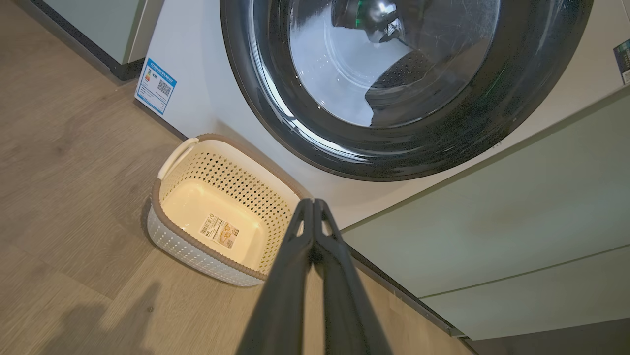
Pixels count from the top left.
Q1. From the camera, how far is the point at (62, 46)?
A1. 52 cm

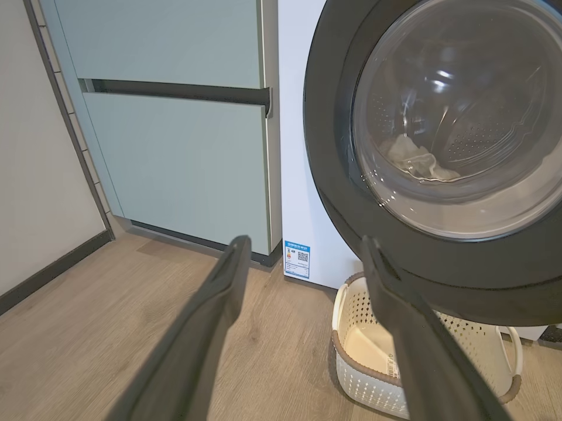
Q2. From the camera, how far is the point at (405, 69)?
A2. 43 cm

